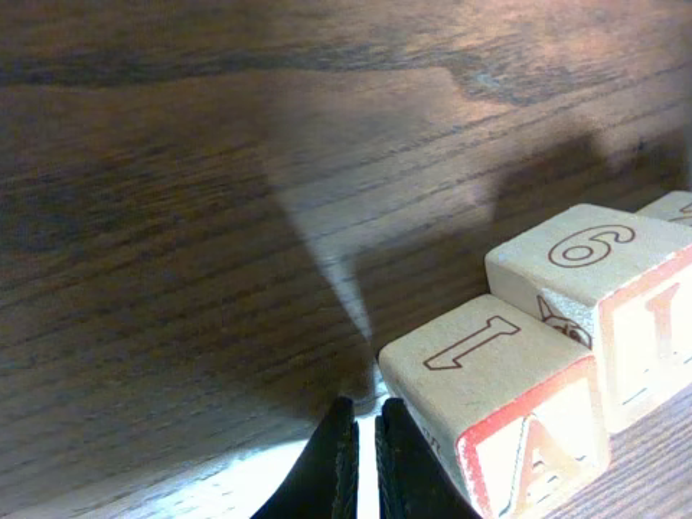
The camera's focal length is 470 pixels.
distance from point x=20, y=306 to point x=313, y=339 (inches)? 1.9 in or so.
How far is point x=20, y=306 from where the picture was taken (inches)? The camera is 2.8 in from point x=20, y=306.
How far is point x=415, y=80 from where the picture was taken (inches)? Estimated at 3.3 in.
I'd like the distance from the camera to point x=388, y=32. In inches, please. Somewhere near 3.1 in.
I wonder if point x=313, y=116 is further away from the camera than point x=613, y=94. no
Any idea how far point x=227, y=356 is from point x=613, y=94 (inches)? Roughly 3.9 in.
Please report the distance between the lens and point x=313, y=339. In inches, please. It's 3.6 in away.
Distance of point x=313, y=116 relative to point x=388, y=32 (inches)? Roughly 0.8 in.
